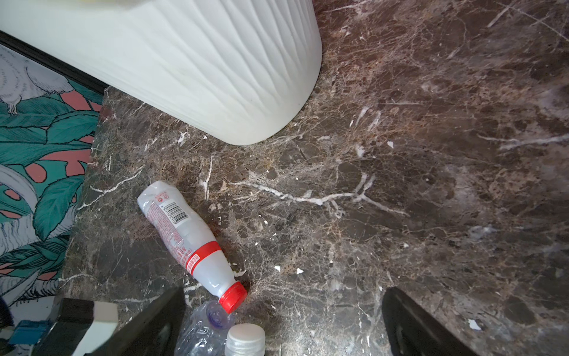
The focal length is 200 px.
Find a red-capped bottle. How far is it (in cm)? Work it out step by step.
Position in the image: (184, 238)
Endpoints: (150, 185), (237, 307)
Apparent size = sqrt((237 - 150)^2 + (307 - 185)^2) = 150 px
Physical size: about 20.2 cm
Depth = focal length * physical size / apparent size = 200 * 20.2 / 150 = 26.9 cm
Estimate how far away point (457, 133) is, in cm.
18.8
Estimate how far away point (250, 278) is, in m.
0.254
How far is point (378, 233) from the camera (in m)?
0.200
